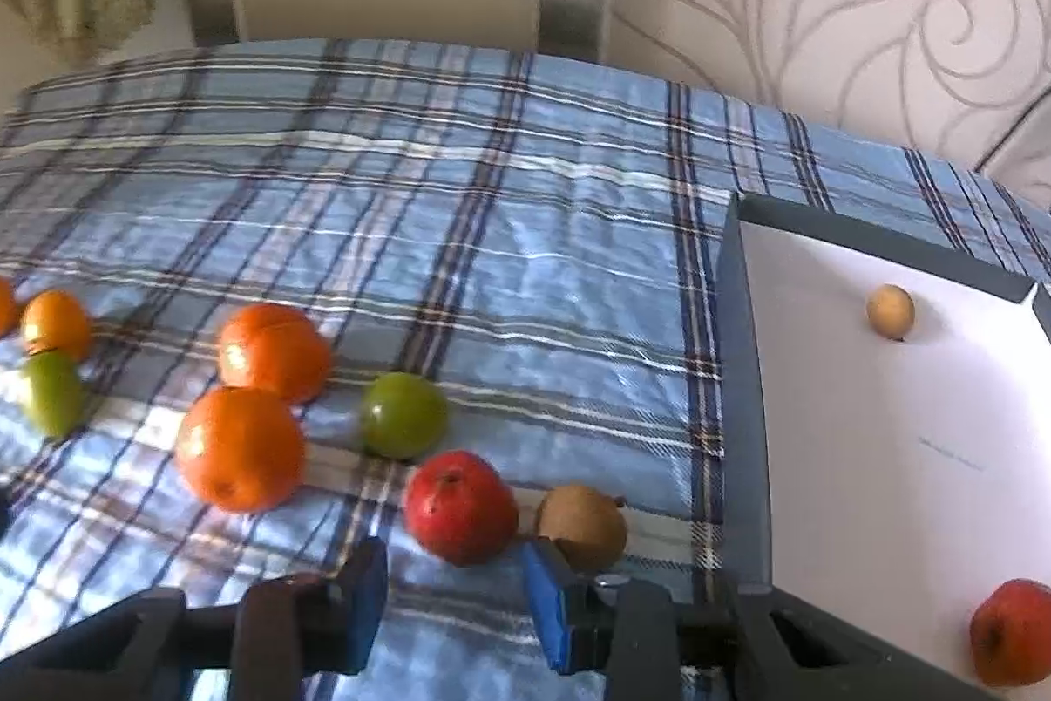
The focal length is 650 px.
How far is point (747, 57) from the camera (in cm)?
48.0
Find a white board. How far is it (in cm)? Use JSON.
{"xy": [935, 466], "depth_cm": 19.1}
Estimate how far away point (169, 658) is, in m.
0.069
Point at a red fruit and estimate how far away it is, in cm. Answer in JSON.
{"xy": [461, 509], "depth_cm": 16.7}
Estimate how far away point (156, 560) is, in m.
0.176
